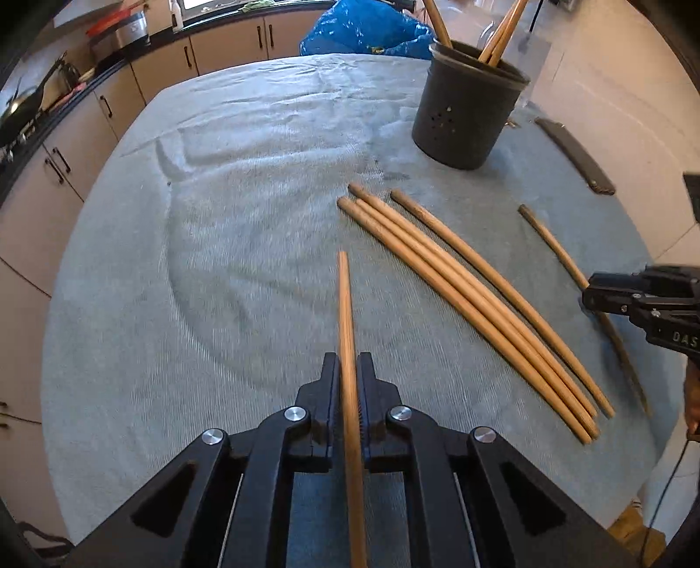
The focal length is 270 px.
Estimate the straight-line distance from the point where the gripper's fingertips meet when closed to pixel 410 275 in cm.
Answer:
6.1

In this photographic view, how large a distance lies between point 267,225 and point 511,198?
0.198 meters

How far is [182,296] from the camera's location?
0.452ft

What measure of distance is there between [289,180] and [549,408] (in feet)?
0.766

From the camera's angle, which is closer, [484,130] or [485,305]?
[485,305]

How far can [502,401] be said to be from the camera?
0.122 m

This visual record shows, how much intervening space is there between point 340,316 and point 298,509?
0.103 metres

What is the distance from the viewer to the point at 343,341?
0.131 meters

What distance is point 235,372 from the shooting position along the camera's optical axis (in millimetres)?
123

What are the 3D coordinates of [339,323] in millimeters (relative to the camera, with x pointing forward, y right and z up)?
(136, -5, -17)

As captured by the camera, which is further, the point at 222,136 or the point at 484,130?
the point at 222,136

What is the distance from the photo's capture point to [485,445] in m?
0.061

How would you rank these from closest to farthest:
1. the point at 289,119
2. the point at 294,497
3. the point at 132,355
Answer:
1. the point at 294,497
2. the point at 132,355
3. the point at 289,119

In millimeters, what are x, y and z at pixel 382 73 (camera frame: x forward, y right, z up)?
(293, 49, 316)

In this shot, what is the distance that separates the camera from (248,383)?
4.77 inches

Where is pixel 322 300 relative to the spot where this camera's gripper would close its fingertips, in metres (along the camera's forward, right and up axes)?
(0.012, -0.014, 0.030)

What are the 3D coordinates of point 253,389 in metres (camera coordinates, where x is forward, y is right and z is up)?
(0.120, -0.046, -0.048)

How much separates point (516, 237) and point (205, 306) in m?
0.216

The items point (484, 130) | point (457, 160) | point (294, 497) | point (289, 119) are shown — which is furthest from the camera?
point (289, 119)

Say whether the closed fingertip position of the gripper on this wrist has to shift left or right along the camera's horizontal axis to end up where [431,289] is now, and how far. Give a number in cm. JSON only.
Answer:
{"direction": "right", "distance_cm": 4.7}

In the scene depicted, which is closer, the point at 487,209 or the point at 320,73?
the point at 487,209

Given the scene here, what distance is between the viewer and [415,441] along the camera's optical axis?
66 mm

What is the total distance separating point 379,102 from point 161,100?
34.4 centimetres

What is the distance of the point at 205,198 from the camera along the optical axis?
0.560 ft

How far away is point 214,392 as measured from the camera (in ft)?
0.385

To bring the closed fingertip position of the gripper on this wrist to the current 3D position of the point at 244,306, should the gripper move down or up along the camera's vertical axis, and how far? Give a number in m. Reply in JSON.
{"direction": "up", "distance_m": 0.026}

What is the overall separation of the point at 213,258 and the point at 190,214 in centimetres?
4.9
